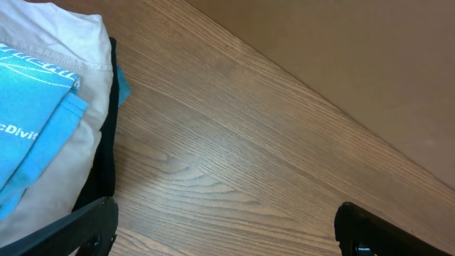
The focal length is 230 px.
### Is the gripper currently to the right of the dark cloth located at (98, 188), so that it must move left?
Yep

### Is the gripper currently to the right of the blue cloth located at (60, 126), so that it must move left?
Yep

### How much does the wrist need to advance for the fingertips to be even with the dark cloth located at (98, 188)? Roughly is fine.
149 mm

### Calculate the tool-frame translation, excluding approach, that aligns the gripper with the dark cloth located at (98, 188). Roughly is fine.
159 mm to the left, then 117 mm down

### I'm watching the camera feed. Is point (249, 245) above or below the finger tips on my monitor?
Below

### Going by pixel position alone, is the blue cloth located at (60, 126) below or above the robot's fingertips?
Above

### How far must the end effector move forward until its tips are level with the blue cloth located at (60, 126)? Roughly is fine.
119 mm

